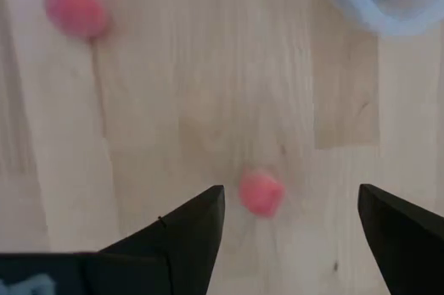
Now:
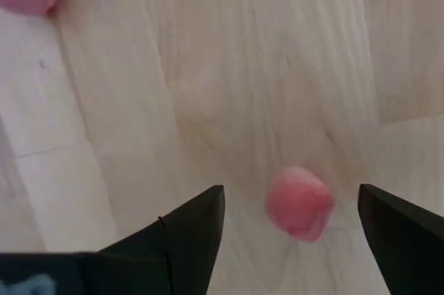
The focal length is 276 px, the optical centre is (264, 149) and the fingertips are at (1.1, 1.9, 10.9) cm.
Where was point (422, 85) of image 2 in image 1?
[341, 126]
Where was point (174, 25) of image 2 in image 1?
[188, 55]
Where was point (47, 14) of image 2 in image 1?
[87, 38]
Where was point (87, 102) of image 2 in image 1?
[107, 104]
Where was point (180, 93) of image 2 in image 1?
[185, 106]
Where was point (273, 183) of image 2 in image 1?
[244, 178]
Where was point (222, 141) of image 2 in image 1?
[210, 144]
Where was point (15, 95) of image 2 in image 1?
[44, 91]
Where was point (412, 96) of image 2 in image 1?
[334, 132]
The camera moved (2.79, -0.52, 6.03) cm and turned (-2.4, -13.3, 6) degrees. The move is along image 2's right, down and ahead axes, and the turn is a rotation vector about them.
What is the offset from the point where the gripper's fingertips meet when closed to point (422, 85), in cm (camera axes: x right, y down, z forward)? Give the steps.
In image 1: (341, 126)
Lens distortion: small
Without the rotation = (341, 126) rotated by (2.4, 13.3, -6) degrees = (413, 99)
Shift in y = 99 - 85 = 14 px
Pixels from centre = 99 - 149 = -50 px
Depth = (focal length * move down - pixels from centre * move ahead) / shift = (276 * (-0.52) - (-50) * 6.03) / 14 = (-143.52 - (-301.5)) / 14 = 157.98 / 14 = 11.3 cm
Right of the camera: about 6.6 cm
Down from the camera: about -2.7 cm
Offset = (right, down, depth) - fingertips = (6.6, -2.7, 11.3) - (1.1, 1.9, 10.9) = (5.5, -4.6, 0.4) cm
Would closing now pinch that exact spot? no
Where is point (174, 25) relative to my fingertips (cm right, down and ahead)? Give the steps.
In image 1: (188, 55)
Lens distortion: small
Without the rotation = (188, 55) rotated by (2.4, 13.3, -6) degrees = (244, 51)
Shift in x = 244 - 174 = 70 px
Pixels from centre = 244 - 264 = -20 px
Depth = (focal length * move right - pixels from centre * move ahead) / shift = (276 * 2.79 - (-20) * 6.03) / 70 = (770.04 - (-120.6)) / 70 = 890.64 / 70 = 12.7 cm
Right of the camera = (x - centre x) * depth / focal length = (174 - 264) * 12.7 / 276 = -4.1 cm
Down from the camera = (y - centre y) * depth / focal length = (25 - 149) * 12.7 / 276 = -5.7 cm
Offset = (right, down, depth) - fingertips = (-4.1, -5.7, 12.7) - (1.1, 1.9, 10.9) = (-5.2, -7.6, 1.8) cm
Would closing now pinch that exact spot? no
